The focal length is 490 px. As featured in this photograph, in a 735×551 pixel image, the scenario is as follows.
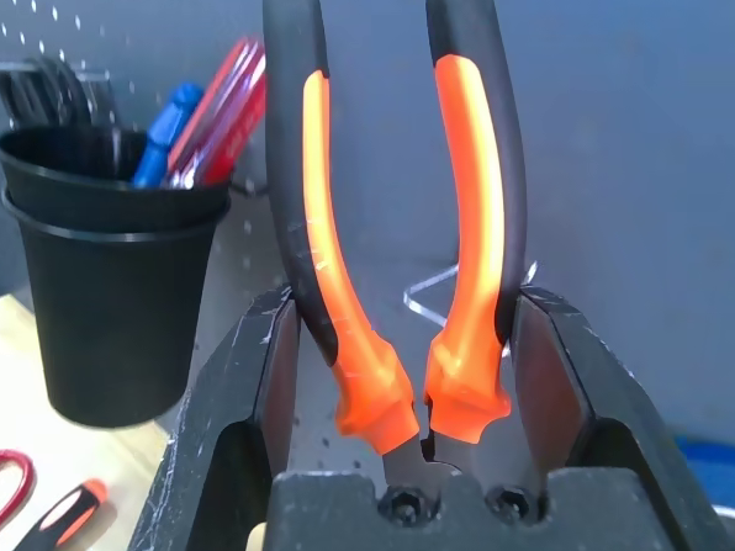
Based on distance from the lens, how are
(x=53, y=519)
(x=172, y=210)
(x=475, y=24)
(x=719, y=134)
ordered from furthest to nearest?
(x=53, y=519) → (x=172, y=210) → (x=719, y=134) → (x=475, y=24)

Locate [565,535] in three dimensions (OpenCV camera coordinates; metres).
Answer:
(0.025, 0.032, 0.061)

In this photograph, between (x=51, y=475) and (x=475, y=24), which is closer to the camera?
(x=475, y=24)

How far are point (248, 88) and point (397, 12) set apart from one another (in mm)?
67

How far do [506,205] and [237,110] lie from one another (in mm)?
134

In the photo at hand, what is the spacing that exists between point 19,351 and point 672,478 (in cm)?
59.5

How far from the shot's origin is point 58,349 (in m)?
0.203

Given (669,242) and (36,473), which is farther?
(36,473)

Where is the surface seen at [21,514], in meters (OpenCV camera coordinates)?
(-0.266, 0.184, 0.375)

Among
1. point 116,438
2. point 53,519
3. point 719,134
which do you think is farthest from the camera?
point 116,438

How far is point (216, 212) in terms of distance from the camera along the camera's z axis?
0.192 m

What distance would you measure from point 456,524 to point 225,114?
0.606ft

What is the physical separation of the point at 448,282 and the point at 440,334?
8.6cm

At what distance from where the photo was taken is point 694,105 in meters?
0.142

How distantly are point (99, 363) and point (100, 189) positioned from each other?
0.080 m

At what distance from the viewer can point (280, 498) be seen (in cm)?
6.4

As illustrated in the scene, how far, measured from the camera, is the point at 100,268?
0.581 ft

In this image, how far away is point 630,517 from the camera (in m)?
0.063

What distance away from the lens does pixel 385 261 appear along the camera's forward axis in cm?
22.8

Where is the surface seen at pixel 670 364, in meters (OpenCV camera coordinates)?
(0.108, 0.032, 0.173)

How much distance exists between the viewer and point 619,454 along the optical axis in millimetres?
84

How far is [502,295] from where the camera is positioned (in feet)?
0.397

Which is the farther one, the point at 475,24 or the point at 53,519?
the point at 53,519
